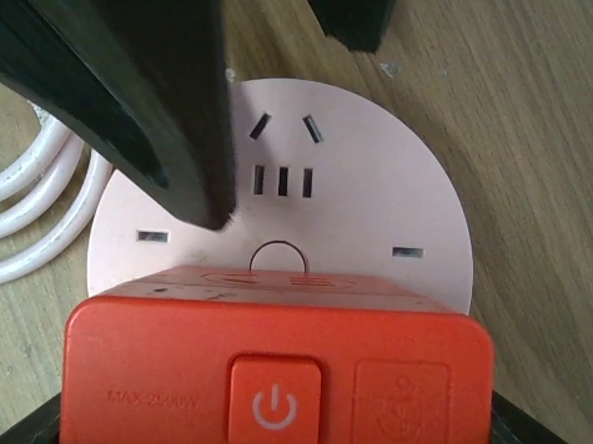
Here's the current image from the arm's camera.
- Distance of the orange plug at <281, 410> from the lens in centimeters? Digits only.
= 7
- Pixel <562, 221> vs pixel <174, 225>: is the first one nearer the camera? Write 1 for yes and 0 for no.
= 0
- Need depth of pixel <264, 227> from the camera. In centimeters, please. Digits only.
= 13
